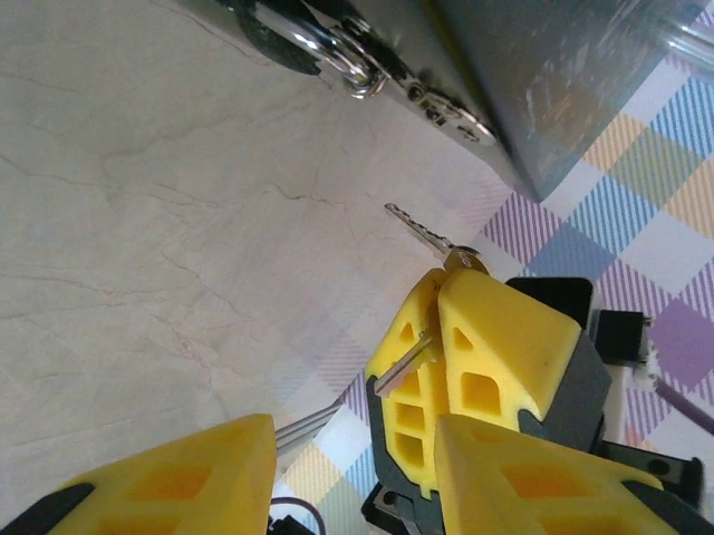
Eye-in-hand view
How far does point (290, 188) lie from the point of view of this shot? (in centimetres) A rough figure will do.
20 centimetres.
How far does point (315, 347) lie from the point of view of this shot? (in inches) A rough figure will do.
15 inches.
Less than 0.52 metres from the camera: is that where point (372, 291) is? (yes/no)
Yes.
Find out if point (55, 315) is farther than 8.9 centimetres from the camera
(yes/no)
Yes.
